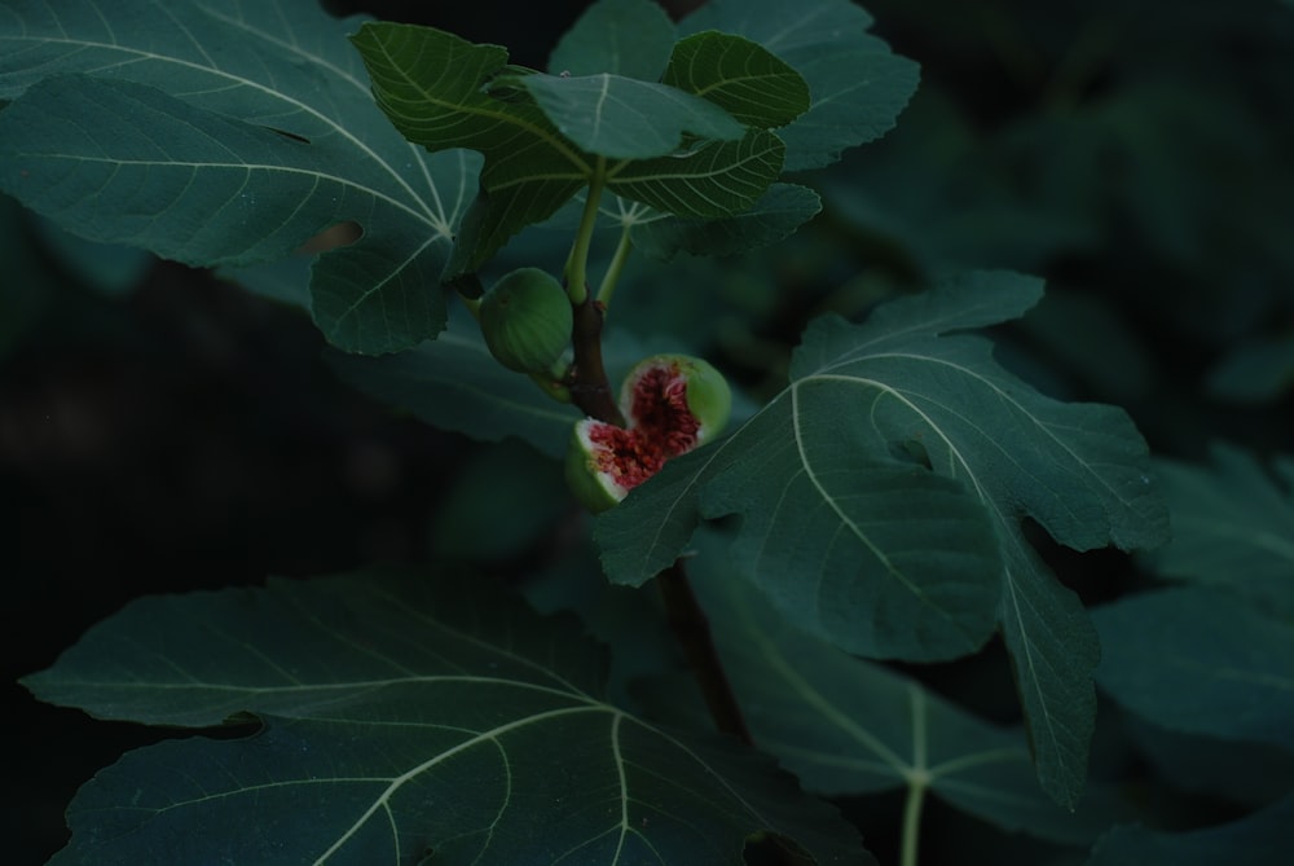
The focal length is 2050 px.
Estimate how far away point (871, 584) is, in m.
0.690
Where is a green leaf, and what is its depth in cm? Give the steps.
Pixel: (918, 518)
Opposite edges: (669, 464), (1158, 541)
Size in pixels = √((1158 - 669)² + (541 - 464)²) = 495 px
Physical size ≈ 18.0 cm
Distance = focal length × physical size / size in pixels = 2050 × 18.0 / 495 = 74.5 cm
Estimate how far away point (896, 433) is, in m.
0.766
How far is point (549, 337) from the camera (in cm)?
79.3
